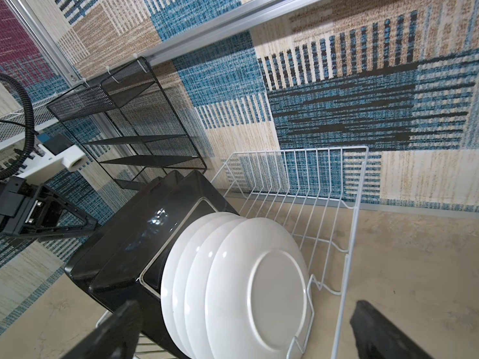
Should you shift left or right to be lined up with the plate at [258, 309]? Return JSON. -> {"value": "right"}
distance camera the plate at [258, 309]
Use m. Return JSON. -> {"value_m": 0.259}
